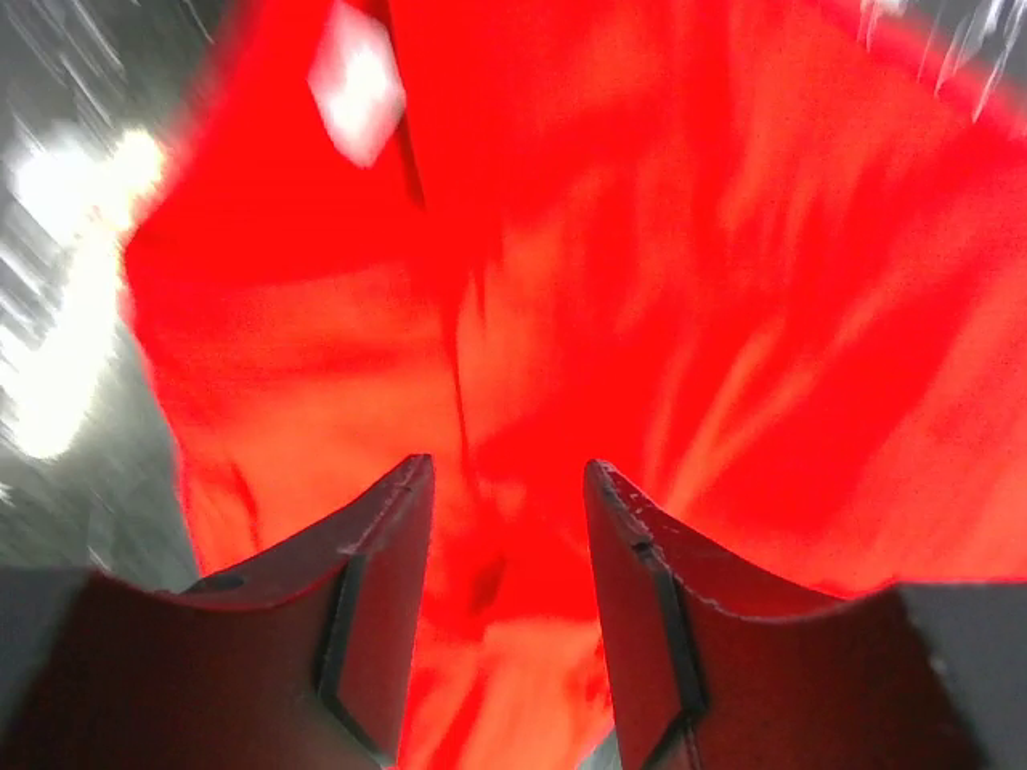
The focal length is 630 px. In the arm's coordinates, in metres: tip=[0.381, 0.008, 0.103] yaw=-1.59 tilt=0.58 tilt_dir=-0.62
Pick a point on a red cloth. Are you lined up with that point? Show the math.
Red cloth: at (506, 530)
Where the gripper would land: (422, 349)
Gap right in the picture ≈ 0.033 m
Gap up in the picture ≈ -0.086 m
Picture right, in the arm's axes = (cos(yaw), sin(yaw)) = (cos(-1.59), sin(-1.59)) = (-0.019, -1.000)
Picture up, in the arm's axes = (-sin(yaw), cos(yaw)) = (1.000, -0.019)
Move = gap right × picture right + gap up × picture up = 0.033 × (-0.019, -1.000) + (-0.086) × (1.000, -0.019) = (-0.087, -0.031) m
Target = tip + move = (0.381, 0.008) + (-0.087, -0.031) = (0.294, -0.023) m
Length of the move = √((-0.087)² + (-0.031)²) = 0.092 m
Lined up (within 0.02 m)? 0.092 ≥ 0.02, so no
